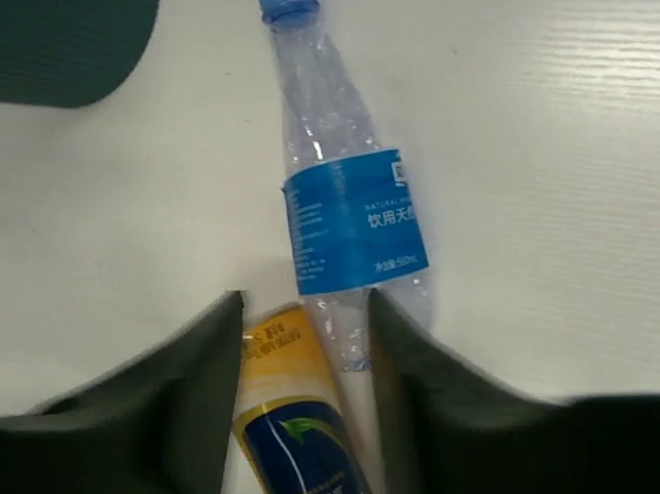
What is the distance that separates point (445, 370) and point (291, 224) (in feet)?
0.679

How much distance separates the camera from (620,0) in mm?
253

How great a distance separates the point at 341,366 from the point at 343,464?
0.166 ft

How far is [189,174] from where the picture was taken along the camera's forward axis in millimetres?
360

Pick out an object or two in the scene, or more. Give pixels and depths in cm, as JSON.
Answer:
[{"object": "blue-labelled bottle", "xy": [346, 220], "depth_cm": 26.5}]

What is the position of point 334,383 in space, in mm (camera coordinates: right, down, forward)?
(2, 78, 313)

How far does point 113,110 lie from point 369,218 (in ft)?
0.739

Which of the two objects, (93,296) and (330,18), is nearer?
(330,18)

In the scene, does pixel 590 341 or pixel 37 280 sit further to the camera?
pixel 37 280

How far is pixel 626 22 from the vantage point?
252 millimetres

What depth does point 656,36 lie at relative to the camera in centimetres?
24.8

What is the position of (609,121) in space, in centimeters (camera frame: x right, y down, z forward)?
(13.4, -6.0, 25.9)

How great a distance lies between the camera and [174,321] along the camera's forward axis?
376 millimetres

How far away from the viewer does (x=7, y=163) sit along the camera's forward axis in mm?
433

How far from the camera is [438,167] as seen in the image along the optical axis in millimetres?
294

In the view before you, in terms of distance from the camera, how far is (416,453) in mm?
66

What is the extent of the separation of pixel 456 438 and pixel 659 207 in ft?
0.835
